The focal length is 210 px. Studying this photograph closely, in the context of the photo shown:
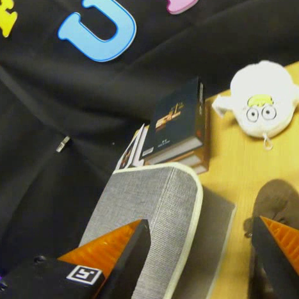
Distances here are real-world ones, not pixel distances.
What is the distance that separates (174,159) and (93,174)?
0.822 metres

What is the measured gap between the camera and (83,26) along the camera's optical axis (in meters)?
0.673

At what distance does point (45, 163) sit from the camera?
1.073 meters

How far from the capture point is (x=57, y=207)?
1.023 m

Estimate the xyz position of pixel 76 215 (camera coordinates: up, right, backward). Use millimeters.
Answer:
(-409, -415, -1063)

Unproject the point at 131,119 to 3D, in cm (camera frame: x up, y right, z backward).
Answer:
(16.5, -9.3, -103.6)

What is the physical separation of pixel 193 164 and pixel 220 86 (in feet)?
1.417

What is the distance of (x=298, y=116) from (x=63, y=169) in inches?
44.51

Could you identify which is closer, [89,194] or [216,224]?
[216,224]

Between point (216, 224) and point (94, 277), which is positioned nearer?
point (94, 277)

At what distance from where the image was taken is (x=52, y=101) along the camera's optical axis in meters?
1.055

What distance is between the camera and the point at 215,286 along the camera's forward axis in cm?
30.1

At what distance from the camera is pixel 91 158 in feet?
3.968

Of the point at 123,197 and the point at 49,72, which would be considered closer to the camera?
the point at 123,197

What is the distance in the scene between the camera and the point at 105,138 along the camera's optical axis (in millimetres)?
1149

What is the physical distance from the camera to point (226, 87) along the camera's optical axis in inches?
28.58

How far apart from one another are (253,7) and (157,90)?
20.65 inches
